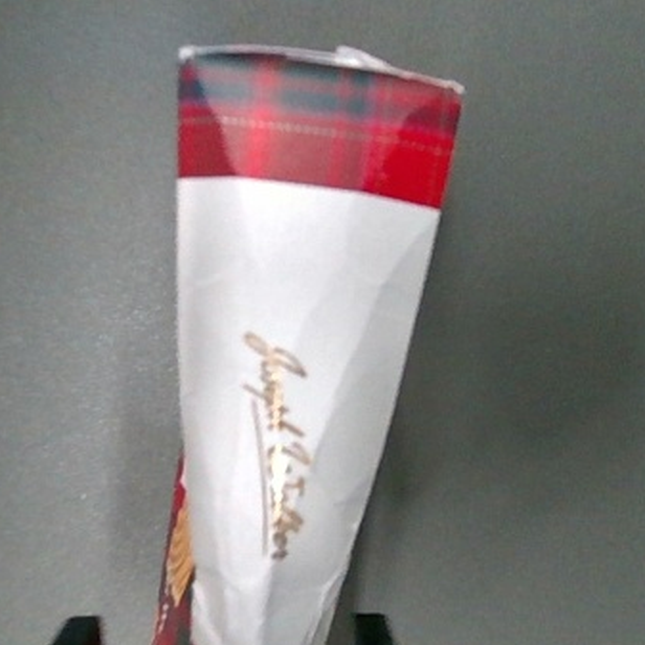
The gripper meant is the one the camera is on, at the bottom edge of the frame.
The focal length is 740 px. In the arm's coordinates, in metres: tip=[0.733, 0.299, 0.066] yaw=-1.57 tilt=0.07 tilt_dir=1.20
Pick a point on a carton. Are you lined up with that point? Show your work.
Carton: pixel (297, 454)
Spot straight below the gripper: (220, 643)
Offset right in the picture ≈ 0.019 m
Offset up in the picture ≈ 0.052 m
Picture right, in the arm's axes = (cos(yaw), sin(yaw)) = (cos(-1.57), sin(-1.57)) = (0.001, -1.000)
Picture up, in the arm's axes = (-sin(yaw), cos(yaw)) = (1.000, 0.001)
Move = offset right * picture right + offset up * picture up = 0.019 * (0.001, -1.000) + 0.052 * (1.000, 0.001) = (0.052, -0.019) m
New position = tip + move = (0.733, 0.299) + (0.052, -0.019) = (0.785, 0.280) m
Distance to move = sqrt(0.052^2 + (-0.019)^2) = 0.055 m
Lined up (within 0.02 m)? 0.055 >= 0.02, so no
